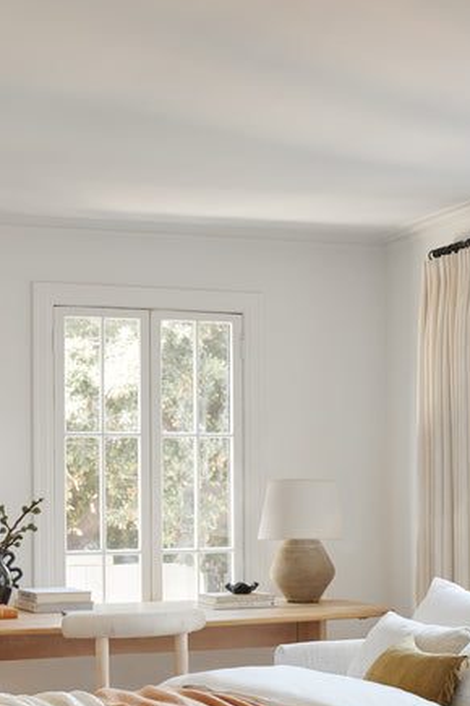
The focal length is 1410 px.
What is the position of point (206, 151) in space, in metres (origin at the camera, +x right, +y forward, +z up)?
(-0.10, 5.54, 0.77)

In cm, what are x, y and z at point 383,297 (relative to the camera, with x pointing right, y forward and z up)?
(79, 754, 29)

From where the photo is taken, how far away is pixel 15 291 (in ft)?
22.6

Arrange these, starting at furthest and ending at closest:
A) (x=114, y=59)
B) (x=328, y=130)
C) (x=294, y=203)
(x=294, y=203) > (x=328, y=130) > (x=114, y=59)

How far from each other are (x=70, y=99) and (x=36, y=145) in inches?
25.1

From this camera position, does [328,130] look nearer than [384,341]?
Yes

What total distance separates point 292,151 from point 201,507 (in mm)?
2239

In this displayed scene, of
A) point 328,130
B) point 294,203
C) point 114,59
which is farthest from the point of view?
point 294,203

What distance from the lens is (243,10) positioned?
3952 millimetres

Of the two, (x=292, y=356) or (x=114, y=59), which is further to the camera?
(x=292, y=356)

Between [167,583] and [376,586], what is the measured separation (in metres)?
1.18

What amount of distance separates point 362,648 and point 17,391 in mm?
2490

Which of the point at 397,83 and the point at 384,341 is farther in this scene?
the point at 384,341

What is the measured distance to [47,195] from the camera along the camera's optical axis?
249 inches

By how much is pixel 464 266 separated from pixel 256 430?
146 centimetres

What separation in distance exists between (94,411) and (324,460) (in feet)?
4.10

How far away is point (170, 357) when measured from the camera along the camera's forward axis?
7.13 meters

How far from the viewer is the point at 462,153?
5520 mm

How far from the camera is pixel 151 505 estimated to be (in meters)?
7.01

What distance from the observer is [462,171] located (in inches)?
229

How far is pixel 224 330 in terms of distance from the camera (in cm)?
726

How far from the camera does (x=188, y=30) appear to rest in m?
4.12

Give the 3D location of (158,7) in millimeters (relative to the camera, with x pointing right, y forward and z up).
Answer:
(-202, 3931, 924)
